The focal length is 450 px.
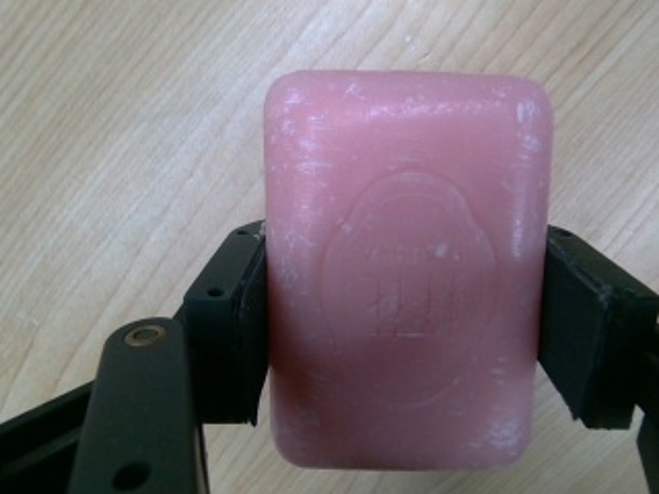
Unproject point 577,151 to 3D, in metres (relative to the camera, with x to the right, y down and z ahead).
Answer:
(0.078, -0.030, 0.135)

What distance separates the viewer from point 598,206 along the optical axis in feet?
0.455

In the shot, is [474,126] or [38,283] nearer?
[474,126]

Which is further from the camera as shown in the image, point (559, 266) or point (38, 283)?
point (38, 283)

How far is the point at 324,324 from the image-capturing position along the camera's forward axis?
0.257 ft

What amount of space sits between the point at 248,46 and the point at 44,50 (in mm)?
61

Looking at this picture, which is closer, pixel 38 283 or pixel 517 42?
pixel 517 42

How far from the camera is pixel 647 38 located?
127mm

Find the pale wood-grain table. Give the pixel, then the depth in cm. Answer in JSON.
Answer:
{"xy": [71, 134], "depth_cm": 14.2}

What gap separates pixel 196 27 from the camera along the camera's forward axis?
0.439 feet

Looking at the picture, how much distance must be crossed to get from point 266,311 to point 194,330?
0.054 feet

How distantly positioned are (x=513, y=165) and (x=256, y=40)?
0.094 meters

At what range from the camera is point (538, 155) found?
72 mm

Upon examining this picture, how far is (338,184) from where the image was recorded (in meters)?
0.074

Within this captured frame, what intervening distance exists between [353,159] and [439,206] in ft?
0.054

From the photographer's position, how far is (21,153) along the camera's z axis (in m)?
0.143

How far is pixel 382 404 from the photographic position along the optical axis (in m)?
0.080

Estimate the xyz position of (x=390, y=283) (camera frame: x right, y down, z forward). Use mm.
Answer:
(10, 6, 76)

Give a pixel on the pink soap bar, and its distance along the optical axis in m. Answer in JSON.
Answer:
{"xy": [406, 278], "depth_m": 0.076}
